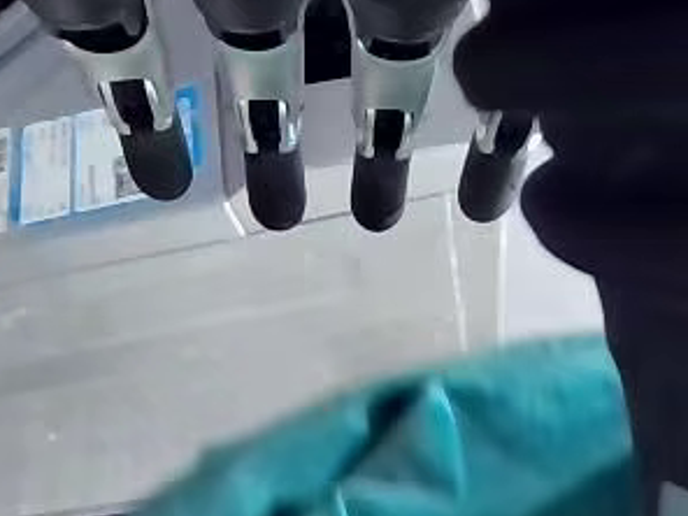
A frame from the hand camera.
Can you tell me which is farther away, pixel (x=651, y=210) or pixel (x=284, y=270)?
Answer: Pixel (x=284, y=270)
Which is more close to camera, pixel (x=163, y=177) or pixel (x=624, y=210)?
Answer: Pixel (x=624, y=210)
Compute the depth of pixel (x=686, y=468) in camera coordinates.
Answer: 70 millimeters
